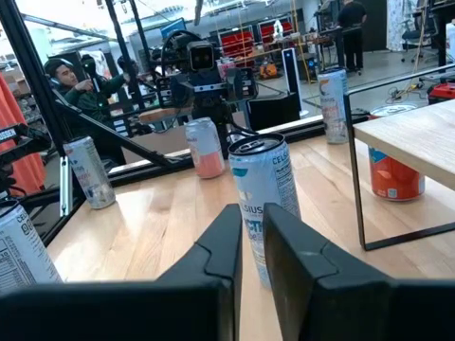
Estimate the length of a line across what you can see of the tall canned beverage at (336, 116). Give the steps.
Physical size ≈ 15.9 cm
Edges: (331, 68), (339, 143)
Size in pixels = √((339 − 331)² + (143 − 68)²) = 75 px
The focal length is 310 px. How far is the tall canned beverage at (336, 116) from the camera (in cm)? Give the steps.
Depth = focal length × physical size ÷ size in pixels = 310 × 15.9 ÷ 75 = 65.7 cm
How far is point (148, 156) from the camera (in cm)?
75.3
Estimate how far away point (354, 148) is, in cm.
30.4
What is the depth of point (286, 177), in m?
0.260
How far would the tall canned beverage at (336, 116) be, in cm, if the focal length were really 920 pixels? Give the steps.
Depth = focal length × physical size ÷ size in pixels = 920 × 15.9 ÷ 75 = 195.0 cm
